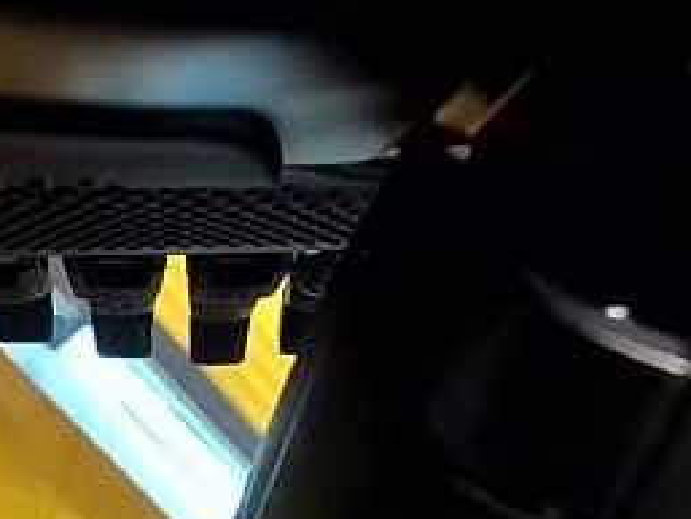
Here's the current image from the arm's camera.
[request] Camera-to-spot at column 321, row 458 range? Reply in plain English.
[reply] From the viewpoint of this photo, the spot at column 321, row 458 is 7.3 cm away.
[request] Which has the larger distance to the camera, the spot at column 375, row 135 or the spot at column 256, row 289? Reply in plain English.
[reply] Checking the spot at column 375, row 135 against the spot at column 256, row 289, the farther from the camera turns out to be the spot at column 256, row 289.
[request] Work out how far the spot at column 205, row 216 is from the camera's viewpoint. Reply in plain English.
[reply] The spot at column 205, row 216 lies at roughly 8.0 cm from the camera.
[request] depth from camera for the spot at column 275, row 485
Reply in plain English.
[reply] The range from the camera to the spot at column 275, row 485 is 7.8 cm.
